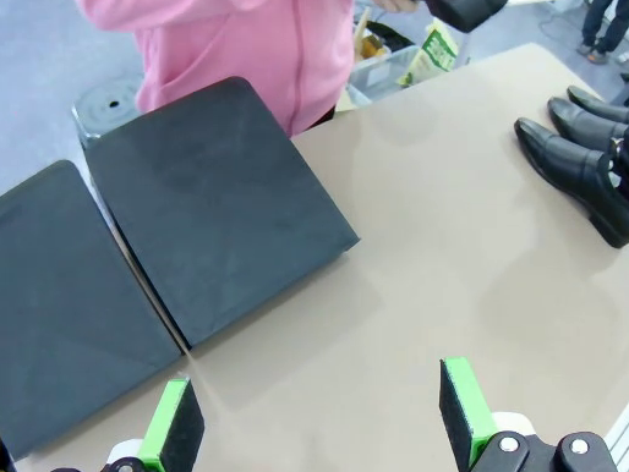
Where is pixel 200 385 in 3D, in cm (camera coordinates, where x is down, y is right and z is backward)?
(16.0, -12.3, -44.9)

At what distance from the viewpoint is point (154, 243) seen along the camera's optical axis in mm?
432

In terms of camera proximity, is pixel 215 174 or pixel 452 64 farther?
pixel 452 64

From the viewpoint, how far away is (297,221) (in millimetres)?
479

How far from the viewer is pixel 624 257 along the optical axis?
59.8 centimetres

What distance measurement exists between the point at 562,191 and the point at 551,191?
0.023 metres

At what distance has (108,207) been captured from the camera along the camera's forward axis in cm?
43.2

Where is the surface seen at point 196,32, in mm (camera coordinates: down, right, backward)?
(-252, -145, -497)

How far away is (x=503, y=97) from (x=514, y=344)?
47.2 centimetres

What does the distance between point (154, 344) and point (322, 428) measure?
0.194 metres

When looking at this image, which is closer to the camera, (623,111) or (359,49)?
(623,111)

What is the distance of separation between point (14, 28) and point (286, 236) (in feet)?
9.502

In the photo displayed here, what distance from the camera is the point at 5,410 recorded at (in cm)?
33.5

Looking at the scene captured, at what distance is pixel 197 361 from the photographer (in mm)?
463

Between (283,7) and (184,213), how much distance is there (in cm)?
29.6

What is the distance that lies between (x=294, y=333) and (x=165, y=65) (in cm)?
37.4

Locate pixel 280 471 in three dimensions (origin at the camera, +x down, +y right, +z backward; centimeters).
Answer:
(24.1, -3.5, -41.2)

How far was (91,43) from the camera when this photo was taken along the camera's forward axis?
2.104 meters

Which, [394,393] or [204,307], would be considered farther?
[394,393]

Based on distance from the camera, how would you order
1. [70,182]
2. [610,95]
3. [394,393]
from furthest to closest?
1. [610,95]
2. [394,393]
3. [70,182]

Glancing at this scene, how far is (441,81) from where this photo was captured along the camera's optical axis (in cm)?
74.8

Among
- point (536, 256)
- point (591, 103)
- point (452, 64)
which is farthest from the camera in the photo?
point (452, 64)

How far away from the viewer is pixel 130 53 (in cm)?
206.1
